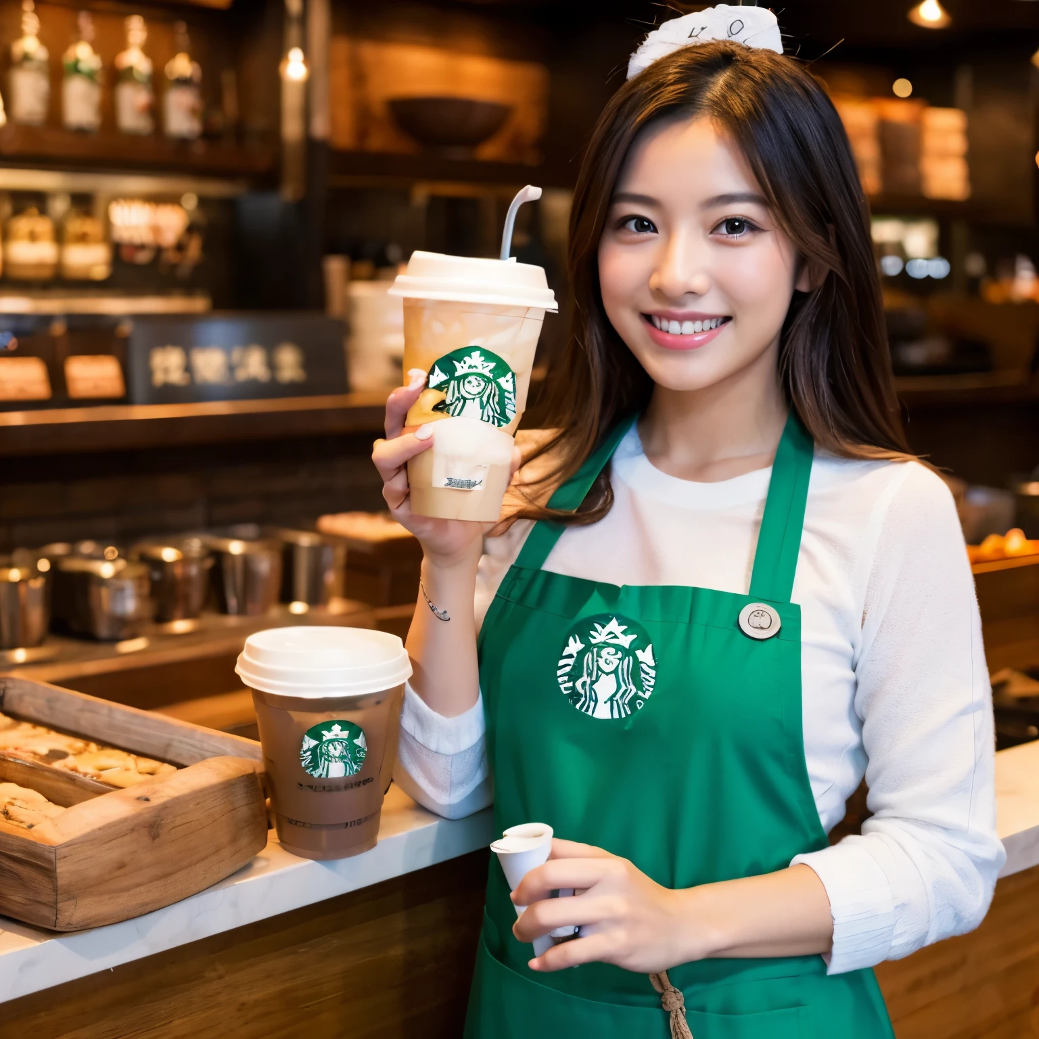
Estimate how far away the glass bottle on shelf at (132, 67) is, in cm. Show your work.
Opposite edges: (133, 14), (136, 133)
True size ≈ 31.5 cm
Size in the image = √((136 − 133)² + (133 − 14)²) = 119 px
Focal length ≈ 1300 px
Distance from the camera = focal length × true size / size in the image = 1300 × 31.5 / 119 = 344.1 cm
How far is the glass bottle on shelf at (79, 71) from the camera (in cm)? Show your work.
Opposite edges: (83, 11), (80, 130)
True size ≈ 30.3 cm
Size in the image = √((83 − 80)² + (130 − 11)²) = 119 px
Distance from the camera = focal length × true size / size in the image = 1300 × 30.3 / 119 = 331.0 cm
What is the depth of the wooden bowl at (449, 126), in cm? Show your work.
Opposite edges: (387, 106), (509, 116)
True size ≈ 36.9 cm
Size in the image = √((509 − 387)² + (116 − 106)²) = 122 px
Distance from the camera = focal length × true size / size in the image = 1300 × 36.9 / 122 = 393.2 cm
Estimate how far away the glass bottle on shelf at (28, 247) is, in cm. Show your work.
Opposite edges: (30, 205), (30, 280)
True size ≈ 19.4 cm
Size in the image = 280 − 205 = 75 px
Distance from the camera = focal length × true size / size in the image = 1300 × 19.4 / 75 = 336.3 cm
